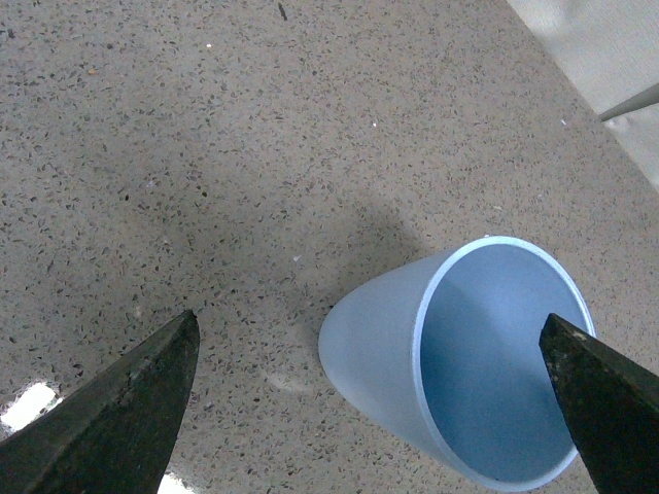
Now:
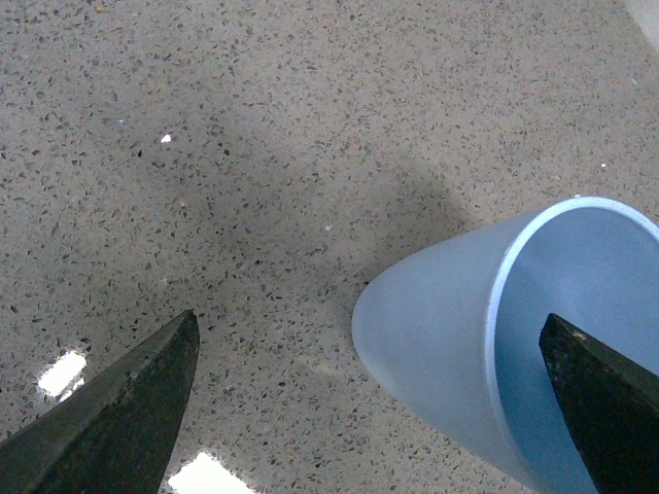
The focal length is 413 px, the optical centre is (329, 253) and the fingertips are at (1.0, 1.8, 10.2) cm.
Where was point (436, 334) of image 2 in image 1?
[382, 353]
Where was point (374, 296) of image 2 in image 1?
[337, 319]
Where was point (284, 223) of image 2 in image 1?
[257, 256]
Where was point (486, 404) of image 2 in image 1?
[418, 410]
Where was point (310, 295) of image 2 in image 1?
[281, 319]
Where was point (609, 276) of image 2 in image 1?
[527, 299]
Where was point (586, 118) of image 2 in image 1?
[523, 155]
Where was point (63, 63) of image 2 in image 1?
[58, 119]
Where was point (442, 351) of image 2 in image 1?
[386, 367]
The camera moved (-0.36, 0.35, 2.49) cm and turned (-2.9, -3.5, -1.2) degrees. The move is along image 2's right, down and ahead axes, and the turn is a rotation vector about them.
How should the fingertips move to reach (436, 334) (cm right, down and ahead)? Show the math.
Match in image 1: (382, 353)
Lens distortion: small
With the camera's turn undone = (382, 353) rotated by (2.9, 3.5, 1.2) degrees = (405, 333)
Disparity in x = 405 − 436 = -31 px
Pixels from centre = 405 − 329 = 76 px
Depth = (focal length × move right − pixels from centre × move ahead) / disparity = (413 × (-0.36) − 76 × 2.49) / (-31) = (-148.68 − 189.24) / (-31) = -337.92 / (-31) = 10.9 cm
Right of the camera = (x − centre x) × depth / focal length = (436 − 329) × 10.9 / 413 = 2.8 cm
Down from the camera = (y − centre y) × depth / focal length = (334 − 253) × 10.9 / 413 = 2.1 cm
Offset = (right, down, depth) − fingertips = (2.8, 2.1, 10.9) − (1.0, 1.8, 10.2) = (1.8, 0.3, 0.7) cm
Between the fingers? yes
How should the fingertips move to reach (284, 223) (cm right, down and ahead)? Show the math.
Match in image 1: (257, 256)
Lens distortion: small
With the camera's turn undone = (257, 256) rotated by (2.9, 3.5, 1.2) degrees = (283, 234)
Disparity in y = 234 − 223 = 11 px
Pixels from centre = 234 − 253 = -19 px
Depth = (focal length × move down − pixels from centre × move ahead) / disparity = (413 × 0.35 − (-19) × 2.49) / 11 = (144.55 − (-47.31)) / 11 = 191.86 / 11 = 17.4 cm
Right of the camera = (x − centre x) × depth / focal length = (284 − 329) × 17.4 / 413 = -1.9 cm
Down from the camera = (y − centre y) × depth / focal length = (223 − 253) × 17.4 / 413 = -1.3 cm
Offset = (right, down, depth) − fingertips = (-1.9, -1.3, 17.4) − (1.0, 1.8, 10.2) = (-2.9, -3.1, 7.2) cm
Between the fingers? no
